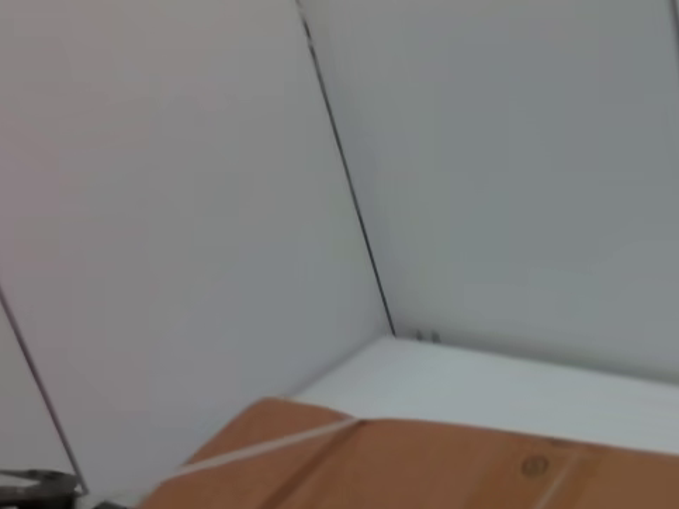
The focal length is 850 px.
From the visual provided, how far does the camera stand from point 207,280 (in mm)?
914

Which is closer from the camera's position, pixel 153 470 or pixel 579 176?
pixel 579 176

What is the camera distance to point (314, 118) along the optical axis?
3.209ft

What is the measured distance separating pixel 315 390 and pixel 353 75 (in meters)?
0.360

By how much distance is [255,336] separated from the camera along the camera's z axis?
0.965 meters

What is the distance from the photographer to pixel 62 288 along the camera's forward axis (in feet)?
2.653

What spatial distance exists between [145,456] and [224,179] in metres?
0.301

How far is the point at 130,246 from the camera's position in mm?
848

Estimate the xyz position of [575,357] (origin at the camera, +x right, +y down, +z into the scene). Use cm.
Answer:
(24.0, 10.5, 87.0)

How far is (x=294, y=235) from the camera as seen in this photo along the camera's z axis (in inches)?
38.67

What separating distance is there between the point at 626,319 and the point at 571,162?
0.522ft

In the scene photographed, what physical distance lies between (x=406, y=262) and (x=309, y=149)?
0.575 ft

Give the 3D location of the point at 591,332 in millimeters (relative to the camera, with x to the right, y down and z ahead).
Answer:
(247, 76, 840)

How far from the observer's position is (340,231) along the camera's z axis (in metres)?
1.028

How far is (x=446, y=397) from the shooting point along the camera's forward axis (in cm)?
87.4

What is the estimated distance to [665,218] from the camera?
0.723 m

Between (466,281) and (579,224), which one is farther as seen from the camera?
(466,281)

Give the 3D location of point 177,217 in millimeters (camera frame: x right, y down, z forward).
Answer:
(-167, -39, 879)

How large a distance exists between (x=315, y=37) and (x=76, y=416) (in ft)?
1.571

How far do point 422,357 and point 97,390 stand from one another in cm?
35.9

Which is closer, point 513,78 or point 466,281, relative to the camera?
point 513,78
